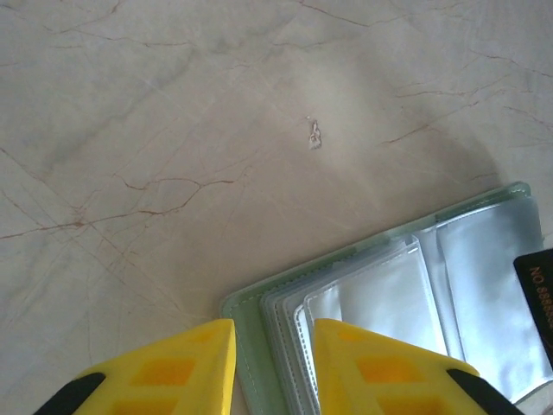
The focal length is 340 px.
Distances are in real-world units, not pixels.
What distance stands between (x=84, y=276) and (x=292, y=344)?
7.1cm

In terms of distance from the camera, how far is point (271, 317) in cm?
11.8

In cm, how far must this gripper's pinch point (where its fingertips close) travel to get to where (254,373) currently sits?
4.1

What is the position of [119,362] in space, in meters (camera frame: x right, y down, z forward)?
(-0.030, 0.031, 0.067)

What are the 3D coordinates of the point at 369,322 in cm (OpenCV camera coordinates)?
(3.6, 4.1, 12.3)

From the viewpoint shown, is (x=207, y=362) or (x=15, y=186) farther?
(x=15, y=186)

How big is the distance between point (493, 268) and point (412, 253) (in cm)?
5.2

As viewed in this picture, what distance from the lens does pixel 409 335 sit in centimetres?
13.1

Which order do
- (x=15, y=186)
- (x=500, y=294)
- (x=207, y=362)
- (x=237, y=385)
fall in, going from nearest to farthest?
(x=207, y=362) → (x=15, y=186) → (x=237, y=385) → (x=500, y=294)

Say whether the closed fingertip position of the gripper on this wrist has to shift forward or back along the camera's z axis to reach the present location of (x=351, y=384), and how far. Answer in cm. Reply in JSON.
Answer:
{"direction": "back", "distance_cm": 3.4}

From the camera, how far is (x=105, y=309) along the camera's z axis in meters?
0.109

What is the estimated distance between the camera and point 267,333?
12.4 cm

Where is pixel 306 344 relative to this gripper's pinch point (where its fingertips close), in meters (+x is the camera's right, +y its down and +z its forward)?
(0.011, 0.010, 0.019)

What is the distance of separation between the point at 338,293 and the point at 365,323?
0.017 metres

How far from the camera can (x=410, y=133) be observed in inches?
5.86

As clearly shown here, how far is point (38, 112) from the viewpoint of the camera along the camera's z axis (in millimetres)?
103

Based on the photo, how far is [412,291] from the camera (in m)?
0.132

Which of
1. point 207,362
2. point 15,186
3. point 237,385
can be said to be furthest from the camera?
point 237,385

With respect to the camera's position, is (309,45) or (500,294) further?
(500,294)

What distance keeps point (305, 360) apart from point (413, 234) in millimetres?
68

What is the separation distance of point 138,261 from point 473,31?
18.1 centimetres

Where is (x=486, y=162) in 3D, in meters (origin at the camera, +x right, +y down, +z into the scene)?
(0.105, -0.022, 0.164)

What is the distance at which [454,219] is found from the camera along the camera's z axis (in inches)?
5.75

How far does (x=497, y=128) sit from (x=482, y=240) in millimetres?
59

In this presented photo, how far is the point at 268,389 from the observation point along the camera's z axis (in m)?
0.126

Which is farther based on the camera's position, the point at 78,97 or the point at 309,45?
the point at 309,45

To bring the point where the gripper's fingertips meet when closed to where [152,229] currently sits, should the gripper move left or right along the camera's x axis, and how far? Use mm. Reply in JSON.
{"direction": "left", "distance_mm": 41}
